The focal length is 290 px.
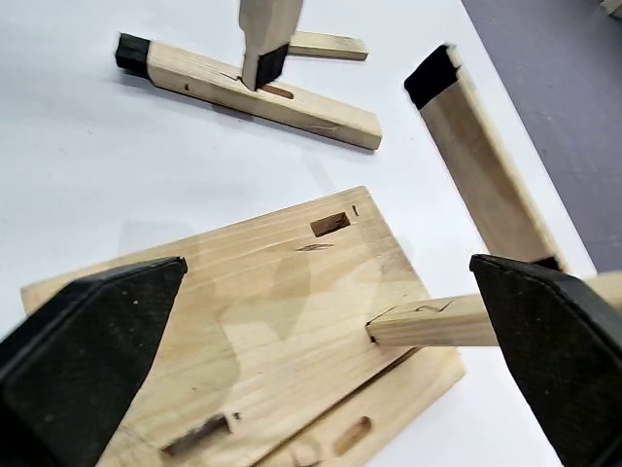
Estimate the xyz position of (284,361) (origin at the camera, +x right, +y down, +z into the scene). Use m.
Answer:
(-0.023, 0.074, 0.195)

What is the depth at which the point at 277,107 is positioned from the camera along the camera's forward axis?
28.3 centimetres

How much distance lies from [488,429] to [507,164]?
0.219 m

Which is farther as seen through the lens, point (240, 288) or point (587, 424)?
point (240, 288)

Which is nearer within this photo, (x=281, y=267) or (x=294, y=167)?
(x=281, y=267)

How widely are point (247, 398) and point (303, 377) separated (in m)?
0.037

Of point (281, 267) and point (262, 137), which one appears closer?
point (281, 267)

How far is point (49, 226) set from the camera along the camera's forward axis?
20.3 cm

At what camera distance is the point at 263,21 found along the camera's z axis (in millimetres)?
160

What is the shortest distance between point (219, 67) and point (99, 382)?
293 millimetres

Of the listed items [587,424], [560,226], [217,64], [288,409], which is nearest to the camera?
[587,424]

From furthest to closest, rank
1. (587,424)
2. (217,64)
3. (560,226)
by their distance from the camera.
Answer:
1. (560,226)
2. (217,64)
3. (587,424)

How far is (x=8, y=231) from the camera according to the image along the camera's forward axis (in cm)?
19.4

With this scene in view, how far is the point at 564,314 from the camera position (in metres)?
0.062

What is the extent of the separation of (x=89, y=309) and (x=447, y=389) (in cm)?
25.1

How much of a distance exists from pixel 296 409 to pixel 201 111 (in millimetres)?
267

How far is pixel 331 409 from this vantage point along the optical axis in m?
0.198

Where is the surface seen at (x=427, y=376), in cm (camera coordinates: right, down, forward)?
(8.5, 9.8, 23.1)

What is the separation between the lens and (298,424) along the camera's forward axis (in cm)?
18.3

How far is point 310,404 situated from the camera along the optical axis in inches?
7.48

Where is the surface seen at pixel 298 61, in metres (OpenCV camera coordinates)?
(-0.023, -0.220, 0.346)

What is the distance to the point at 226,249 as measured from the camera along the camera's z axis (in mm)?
211

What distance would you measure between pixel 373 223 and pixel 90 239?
0.714ft
